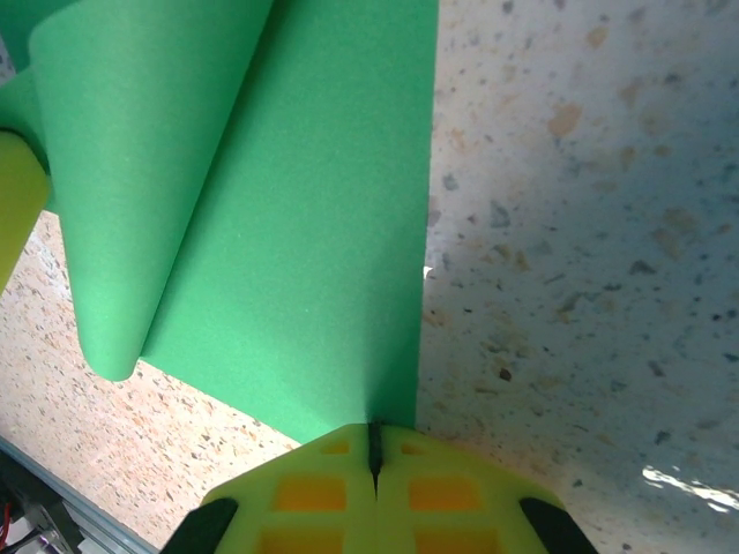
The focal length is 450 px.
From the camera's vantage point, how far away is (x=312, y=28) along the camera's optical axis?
6.0 centimetres

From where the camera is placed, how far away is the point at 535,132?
53 millimetres

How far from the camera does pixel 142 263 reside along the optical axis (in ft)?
0.293

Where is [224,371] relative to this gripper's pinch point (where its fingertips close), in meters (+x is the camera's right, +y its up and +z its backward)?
(-0.038, 0.012, -0.020)

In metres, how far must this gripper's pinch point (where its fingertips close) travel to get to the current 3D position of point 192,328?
0.054

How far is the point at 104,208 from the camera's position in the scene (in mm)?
77

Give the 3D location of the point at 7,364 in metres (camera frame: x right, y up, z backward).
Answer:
(-0.181, -0.041, -0.223)

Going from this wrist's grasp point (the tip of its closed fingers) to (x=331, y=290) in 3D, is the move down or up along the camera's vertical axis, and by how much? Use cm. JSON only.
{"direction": "up", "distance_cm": 3.3}

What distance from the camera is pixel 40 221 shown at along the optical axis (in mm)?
131

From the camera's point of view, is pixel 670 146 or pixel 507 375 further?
pixel 507 375

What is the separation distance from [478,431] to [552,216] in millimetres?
41

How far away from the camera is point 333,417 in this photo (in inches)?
3.86

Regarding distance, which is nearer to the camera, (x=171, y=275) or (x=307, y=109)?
(x=307, y=109)

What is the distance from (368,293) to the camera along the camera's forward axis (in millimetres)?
76

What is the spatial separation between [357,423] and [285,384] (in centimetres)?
1.9

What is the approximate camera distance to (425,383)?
0.080m

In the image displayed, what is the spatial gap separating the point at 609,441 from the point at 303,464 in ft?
0.154

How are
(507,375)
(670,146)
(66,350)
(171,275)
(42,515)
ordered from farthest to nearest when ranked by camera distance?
(42,515)
(66,350)
(171,275)
(507,375)
(670,146)

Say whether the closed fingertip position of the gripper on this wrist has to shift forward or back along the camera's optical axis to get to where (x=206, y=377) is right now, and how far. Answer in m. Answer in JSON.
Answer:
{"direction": "forward", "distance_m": 0.027}

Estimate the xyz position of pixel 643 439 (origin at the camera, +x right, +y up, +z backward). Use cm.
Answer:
(3.8, -2.2, -6.3)

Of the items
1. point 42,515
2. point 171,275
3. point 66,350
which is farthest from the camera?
point 42,515

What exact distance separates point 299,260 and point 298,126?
0.024 meters

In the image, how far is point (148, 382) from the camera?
0.467 ft

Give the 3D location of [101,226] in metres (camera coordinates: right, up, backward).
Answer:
(-0.049, 0.010, -0.081)

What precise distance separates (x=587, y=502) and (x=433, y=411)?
0.028 m

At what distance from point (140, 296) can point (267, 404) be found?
0.038 m

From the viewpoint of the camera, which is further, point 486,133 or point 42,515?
point 42,515
